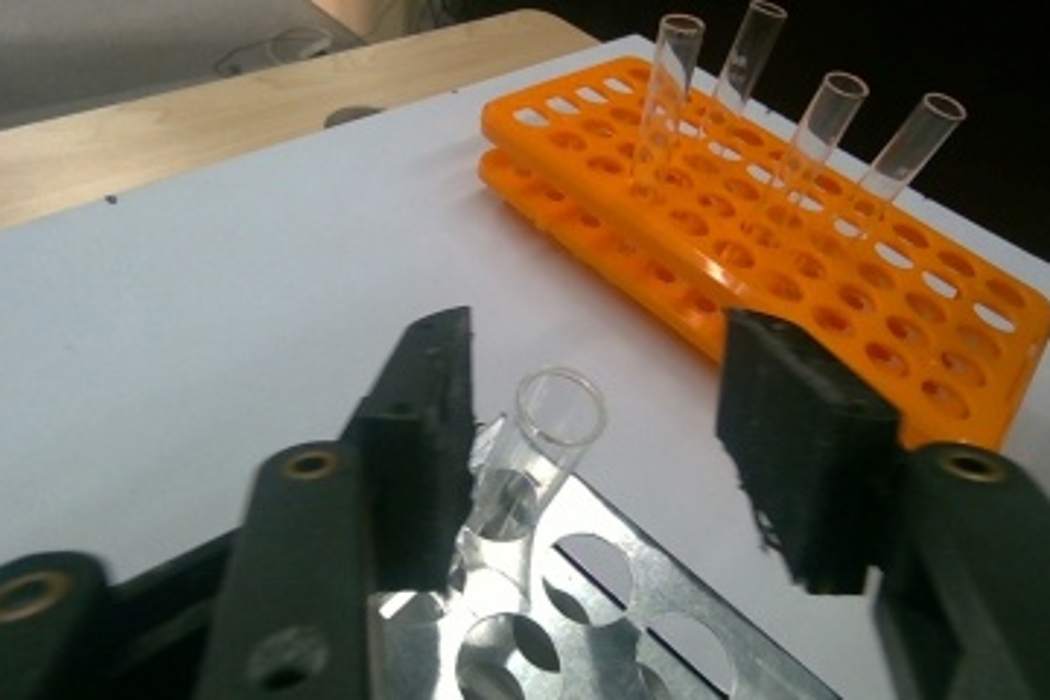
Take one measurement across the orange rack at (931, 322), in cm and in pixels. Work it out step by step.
Actual size ≈ 24.2 cm
Edge pixels: (496, 102), (1017, 407)
Size in the image = √((1017 − 496)² + (407 − 102)²) = 604 px
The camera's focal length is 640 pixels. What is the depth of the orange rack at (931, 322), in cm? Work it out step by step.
Distance = focal length × actual size ÷ size in the image = 640 × 24.2 ÷ 604 = 25.6 cm
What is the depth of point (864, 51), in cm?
90.8
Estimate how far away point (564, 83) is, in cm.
31.7
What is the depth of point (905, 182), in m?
0.231
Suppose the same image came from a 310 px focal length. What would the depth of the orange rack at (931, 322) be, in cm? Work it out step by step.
Distance = focal length × actual size ÷ size in the image = 310 × 24.2 ÷ 604 = 12.4 cm
